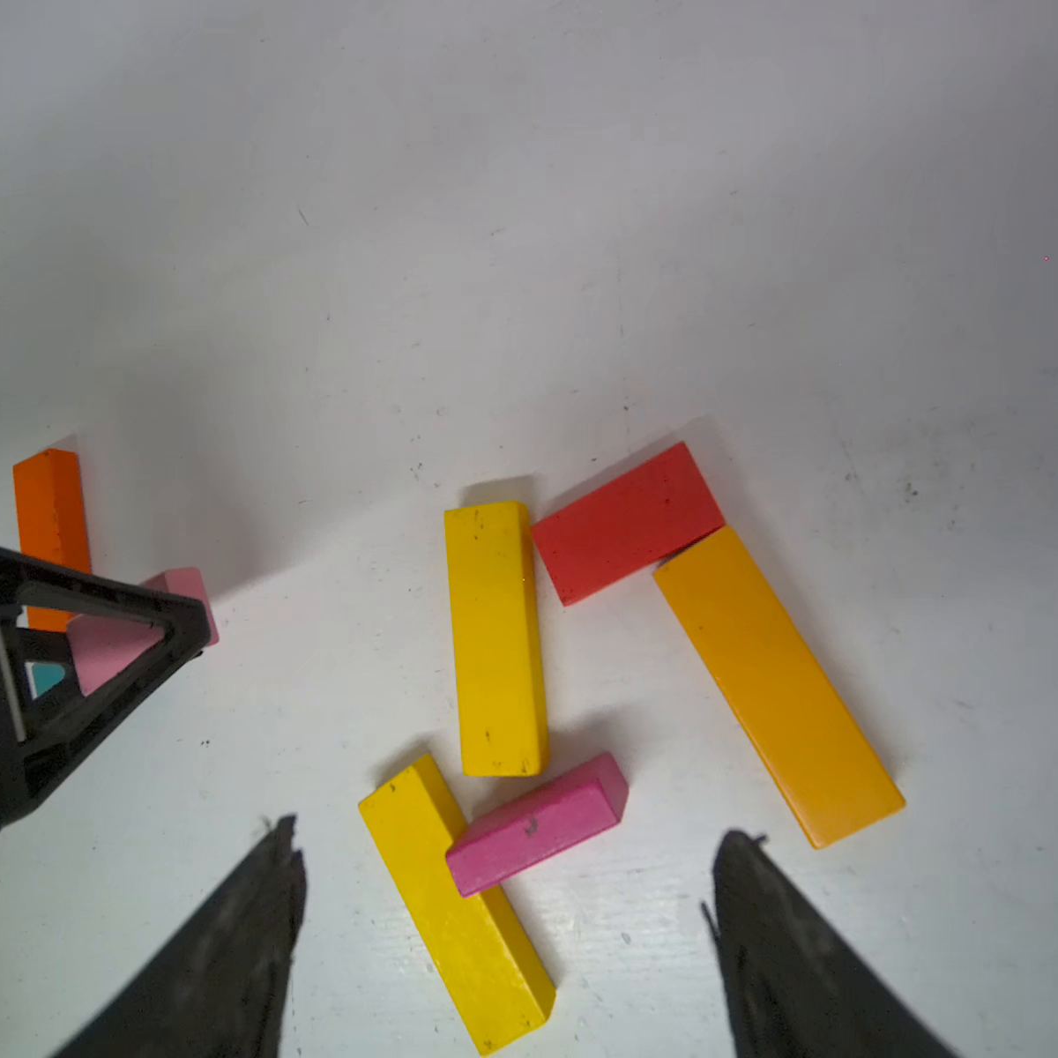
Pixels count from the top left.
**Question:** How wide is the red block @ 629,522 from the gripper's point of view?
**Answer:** 0.030 meters.

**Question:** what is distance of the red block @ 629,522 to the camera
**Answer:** 0.202 meters.

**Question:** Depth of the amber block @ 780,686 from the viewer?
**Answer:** 0.184 meters.

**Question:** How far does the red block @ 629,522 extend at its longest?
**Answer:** 0.060 meters.

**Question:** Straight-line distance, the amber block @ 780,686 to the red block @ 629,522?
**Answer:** 0.066 meters.

